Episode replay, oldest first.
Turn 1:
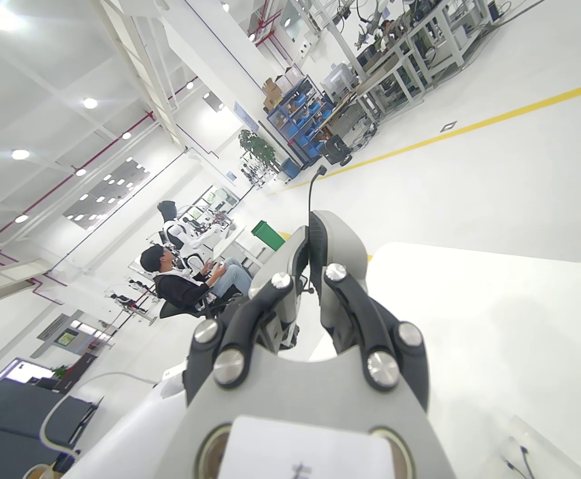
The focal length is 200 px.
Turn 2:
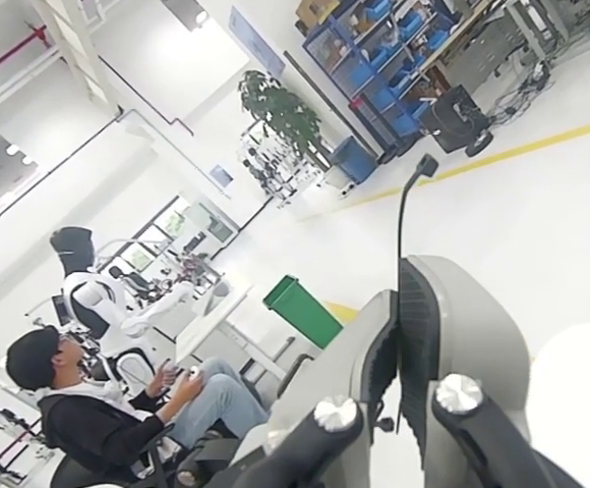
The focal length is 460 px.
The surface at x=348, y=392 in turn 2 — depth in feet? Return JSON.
{"result_ft": 0.3}

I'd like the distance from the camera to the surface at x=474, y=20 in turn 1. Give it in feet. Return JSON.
{"result_ft": 9.2}

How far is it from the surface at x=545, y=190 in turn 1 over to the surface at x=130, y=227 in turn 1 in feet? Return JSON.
{"result_ft": 24.5}

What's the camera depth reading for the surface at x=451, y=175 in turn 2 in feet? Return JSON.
{"result_ft": 11.4}

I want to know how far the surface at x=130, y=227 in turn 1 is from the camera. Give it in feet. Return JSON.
{"result_ft": 17.9}

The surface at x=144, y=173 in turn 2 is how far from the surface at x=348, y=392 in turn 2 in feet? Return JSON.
{"result_ft": 23.6}

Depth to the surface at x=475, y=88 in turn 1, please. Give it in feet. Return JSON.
{"result_ft": 7.1}

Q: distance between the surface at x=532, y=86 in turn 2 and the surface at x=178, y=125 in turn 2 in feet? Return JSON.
{"result_ft": 15.8}

